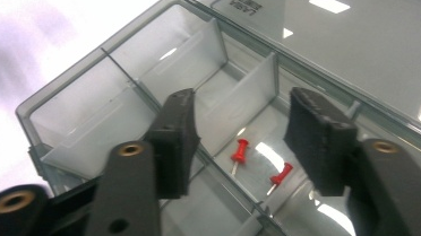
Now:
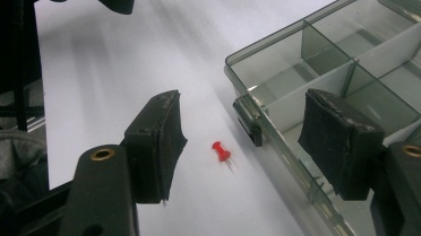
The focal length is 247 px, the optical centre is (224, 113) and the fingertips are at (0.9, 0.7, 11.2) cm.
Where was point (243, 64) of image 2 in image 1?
[51, 107]
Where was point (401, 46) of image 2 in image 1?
[204, 53]
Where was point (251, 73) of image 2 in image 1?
[71, 111]
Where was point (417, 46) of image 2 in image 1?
[222, 47]
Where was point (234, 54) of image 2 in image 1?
[28, 101]
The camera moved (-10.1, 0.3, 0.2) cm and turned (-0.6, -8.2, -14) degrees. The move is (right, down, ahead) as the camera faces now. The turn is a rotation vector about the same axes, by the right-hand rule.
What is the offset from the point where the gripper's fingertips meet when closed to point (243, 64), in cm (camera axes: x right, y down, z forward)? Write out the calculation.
Same point in image 1: (51, 107)
Lens distortion: small
Corrected for the turn = (51, 107) rotated by (0.6, 8.2, 14) degrees = (105, 71)
Parallax in x = 105 - 243 = -138 px
Pixels from centre = 105 - 224 = -119 px
Depth = (focal length * move right - pixels from centre * move ahead) / parallax = (247 * (-10.1) - (-119) * 0.2) / (-138) = (-2494.7 - (-23.8)) / (-138) = -2470.9 / (-138) = 17.9 cm
Right of the camera = (x - centre x) * depth / focal length = (243 - 224) * 17.9 / 247 = 1.4 cm
Down from the camera = (y - centre y) * depth / focal length = (64 - 113) * 17.9 / 247 = -3.6 cm
Offset = (right, down, depth) - fingertips = (1.4, -3.6, 17.9) - (0.9, 0.7, 11.2) = (0.5, -4.3, 6.7) cm
Would closing now pinch that exact spot? no
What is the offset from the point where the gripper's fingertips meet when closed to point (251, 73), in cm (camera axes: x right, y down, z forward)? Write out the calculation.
Same point in image 1: (71, 111)
Lens distortion: small
Corrected for the turn = (71, 111) rotated by (0.6, 8.2, 14) degrees = (121, 78)
Parallax in x = 121 - 251 = -130 px
Pixels from centre = 121 - 224 = -103 px
Depth = (focal length * move right - pixels from centre * move ahead) / parallax = (247 * (-10.1) - (-103) * 0.2) / (-130) = (-2494.7 - (-20.6)) / (-130) = -2474.1 / (-130) = 19.0 cm
Right of the camera = (x - centre x) * depth / focal length = (251 - 224) * 19.0 / 247 = 2.1 cm
Down from the camera = (y - centre y) * depth / focal length = (73 - 113) * 19.0 / 247 = -3.1 cm
Offset = (right, down, depth) - fingertips = (2.1, -3.1, 19.0) - (0.9, 0.7, 11.2) = (1.2, -3.8, 7.8) cm
Would closing now pinch that exact spot? no
